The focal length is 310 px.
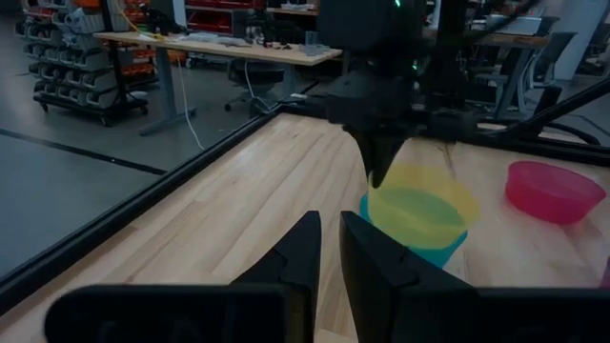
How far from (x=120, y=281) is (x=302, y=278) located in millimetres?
308

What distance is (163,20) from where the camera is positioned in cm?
297.1

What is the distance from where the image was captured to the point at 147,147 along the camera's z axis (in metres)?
2.713

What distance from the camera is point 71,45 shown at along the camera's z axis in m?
2.837

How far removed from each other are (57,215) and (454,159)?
2158 mm

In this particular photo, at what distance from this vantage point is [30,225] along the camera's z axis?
1.718 meters

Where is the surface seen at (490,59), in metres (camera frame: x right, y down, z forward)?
(1.537, -0.967, 2.567)

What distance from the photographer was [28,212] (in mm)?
1818

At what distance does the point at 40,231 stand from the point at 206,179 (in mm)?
1810

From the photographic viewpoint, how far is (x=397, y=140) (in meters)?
0.325

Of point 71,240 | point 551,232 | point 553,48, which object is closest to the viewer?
point 71,240

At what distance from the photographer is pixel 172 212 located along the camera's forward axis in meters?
0.399

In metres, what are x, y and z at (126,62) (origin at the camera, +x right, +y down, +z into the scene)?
(-1.973, -1.224, 3.332)

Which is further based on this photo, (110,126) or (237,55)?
(110,126)

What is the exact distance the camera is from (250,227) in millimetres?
382

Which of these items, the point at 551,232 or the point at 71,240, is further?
the point at 551,232

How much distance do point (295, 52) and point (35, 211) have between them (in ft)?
6.521

